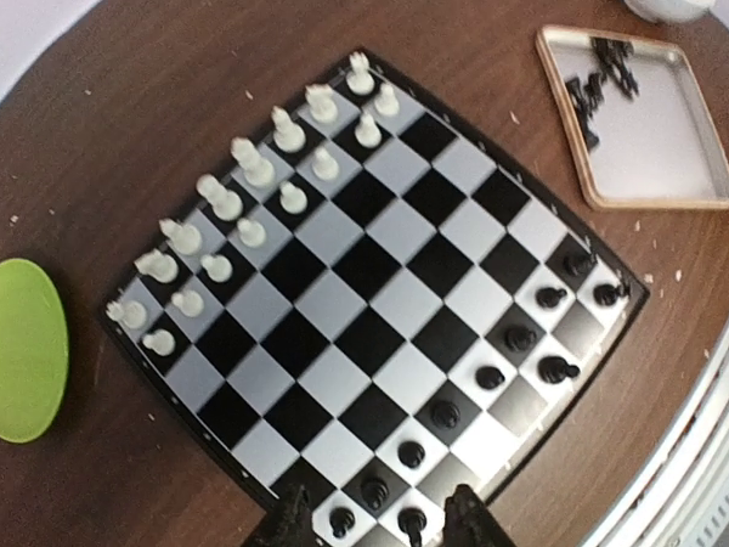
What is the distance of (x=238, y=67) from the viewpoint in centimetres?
30.2

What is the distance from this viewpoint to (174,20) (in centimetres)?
32.0

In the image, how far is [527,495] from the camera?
0.231 metres

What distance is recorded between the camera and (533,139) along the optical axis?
0.281m

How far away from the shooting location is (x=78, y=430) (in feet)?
0.812

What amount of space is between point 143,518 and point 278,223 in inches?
9.33

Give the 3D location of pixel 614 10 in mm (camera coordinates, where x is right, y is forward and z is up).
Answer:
(256, 312, 278)

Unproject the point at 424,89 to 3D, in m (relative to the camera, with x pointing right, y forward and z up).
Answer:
(0.043, 0.274, 0.133)

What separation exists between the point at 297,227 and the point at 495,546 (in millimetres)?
219

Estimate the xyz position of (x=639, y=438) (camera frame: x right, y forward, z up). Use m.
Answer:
(0.200, 0.234, -0.118)

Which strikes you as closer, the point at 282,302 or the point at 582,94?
the point at 282,302

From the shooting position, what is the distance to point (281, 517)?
7.3cm

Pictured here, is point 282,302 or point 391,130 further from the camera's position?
point 391,130

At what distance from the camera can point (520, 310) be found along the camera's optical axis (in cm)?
23.9

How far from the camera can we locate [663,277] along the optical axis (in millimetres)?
256

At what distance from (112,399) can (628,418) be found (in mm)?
374

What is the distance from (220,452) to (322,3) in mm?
369

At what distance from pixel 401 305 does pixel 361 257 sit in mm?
38

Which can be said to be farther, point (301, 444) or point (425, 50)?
point (425, 50)

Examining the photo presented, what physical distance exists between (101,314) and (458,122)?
28.5 cm

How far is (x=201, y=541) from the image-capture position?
9.06 inches
